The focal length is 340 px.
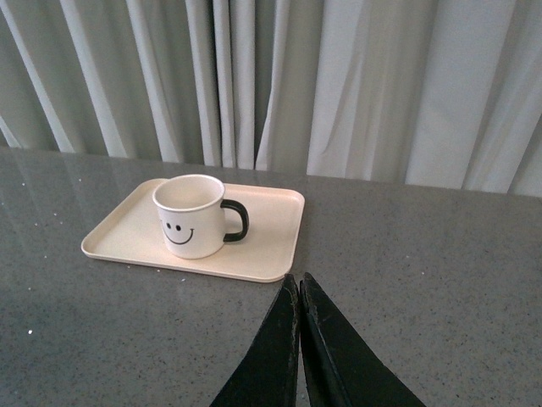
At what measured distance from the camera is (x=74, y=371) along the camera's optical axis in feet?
1.066

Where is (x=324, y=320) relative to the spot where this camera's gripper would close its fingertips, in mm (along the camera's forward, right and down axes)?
(-23, 4, 3)

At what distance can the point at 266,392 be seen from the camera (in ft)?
0.191

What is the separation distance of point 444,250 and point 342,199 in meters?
0.186

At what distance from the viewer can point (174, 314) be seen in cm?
38.4

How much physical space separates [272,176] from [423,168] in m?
0.282

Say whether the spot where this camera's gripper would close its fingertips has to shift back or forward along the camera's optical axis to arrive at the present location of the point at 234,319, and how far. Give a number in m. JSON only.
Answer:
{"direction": "forward", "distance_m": 0.277}

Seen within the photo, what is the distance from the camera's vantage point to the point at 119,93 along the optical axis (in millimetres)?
677

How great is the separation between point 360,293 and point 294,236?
0.136 meters

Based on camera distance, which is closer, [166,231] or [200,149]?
[166,231]

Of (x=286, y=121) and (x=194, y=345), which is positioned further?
(x=286, y=121)

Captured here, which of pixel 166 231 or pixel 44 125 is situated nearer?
pixel 166 231

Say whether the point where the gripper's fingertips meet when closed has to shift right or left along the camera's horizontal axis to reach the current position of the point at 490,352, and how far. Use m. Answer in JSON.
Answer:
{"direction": "right", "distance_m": 0.216}

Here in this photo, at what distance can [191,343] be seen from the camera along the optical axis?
1.153 ft

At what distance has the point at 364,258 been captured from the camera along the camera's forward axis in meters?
0.463

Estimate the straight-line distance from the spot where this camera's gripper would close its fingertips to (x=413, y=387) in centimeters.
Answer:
28.4

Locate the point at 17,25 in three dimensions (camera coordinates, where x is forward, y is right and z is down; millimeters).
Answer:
(612, -464, -333)

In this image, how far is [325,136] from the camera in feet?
2.011

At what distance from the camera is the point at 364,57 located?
0.519 meters

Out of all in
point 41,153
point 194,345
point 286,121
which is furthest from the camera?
point 41,153

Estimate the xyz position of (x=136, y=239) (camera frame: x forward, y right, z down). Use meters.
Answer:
(0.500, -0.200, 0.047)

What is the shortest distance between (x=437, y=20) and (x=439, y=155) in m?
0.213

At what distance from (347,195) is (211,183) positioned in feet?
0.867

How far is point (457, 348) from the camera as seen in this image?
0.345 meters

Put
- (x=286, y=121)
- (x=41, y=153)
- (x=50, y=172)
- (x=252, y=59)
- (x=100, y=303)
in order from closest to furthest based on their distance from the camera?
(x=100, y=303), (x=252, y=59), (x=286, y=121), (x=50, y=172), (x=41, y=153)

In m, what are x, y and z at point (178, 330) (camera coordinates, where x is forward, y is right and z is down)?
(0.366, -0.101, 0.133)

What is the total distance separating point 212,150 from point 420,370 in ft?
1.709
